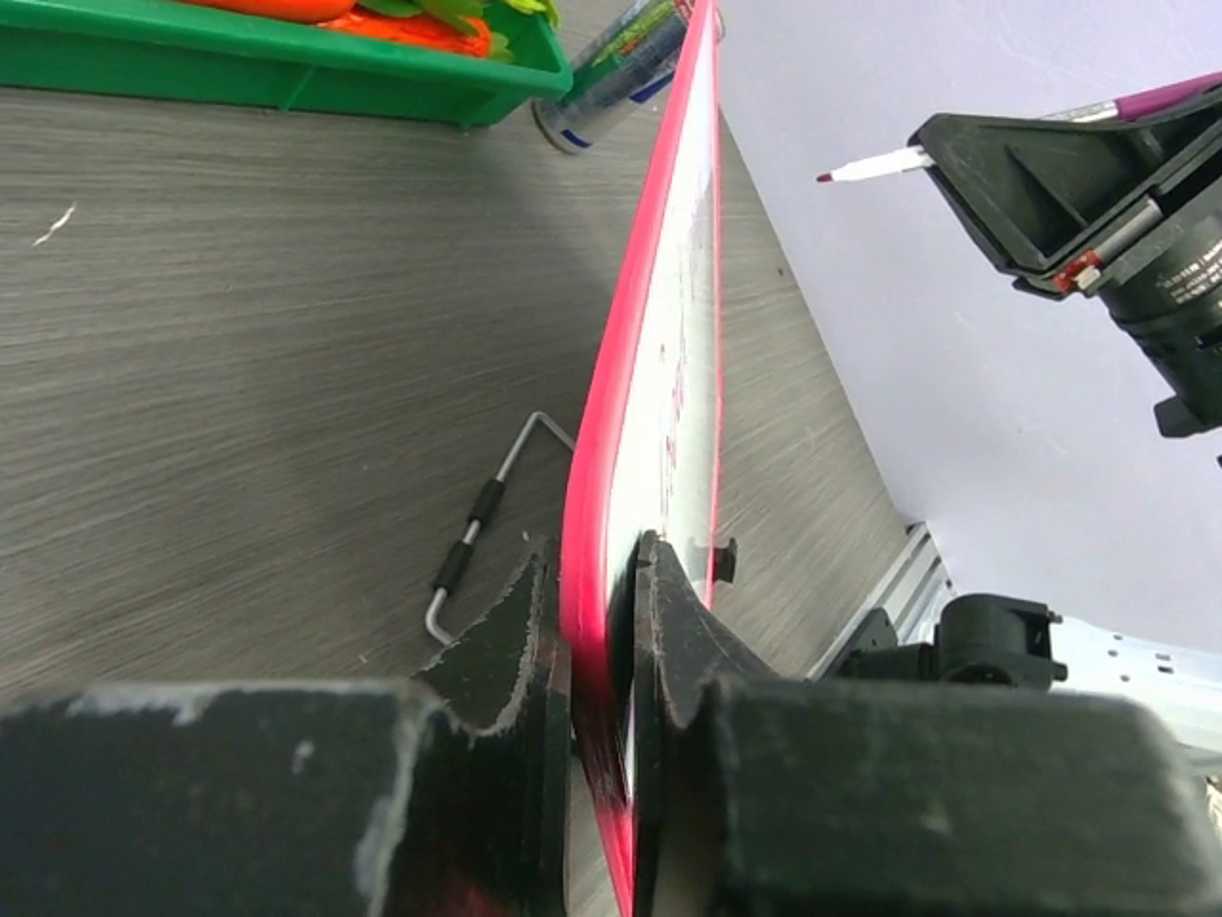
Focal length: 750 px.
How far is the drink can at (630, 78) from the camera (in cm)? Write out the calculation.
True span ≈ 5.3 cm
Opposite edges: (594, 40), (650, 100)
Apparent span = √((650 - 594)² + (100 - 40)²) = 82 px
Distance = focal length · true span / apparent span = 750 · 5.3 / 82 = 48.5 cm
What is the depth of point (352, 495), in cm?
33.1
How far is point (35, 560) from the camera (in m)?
0.24
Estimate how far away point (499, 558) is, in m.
0.38
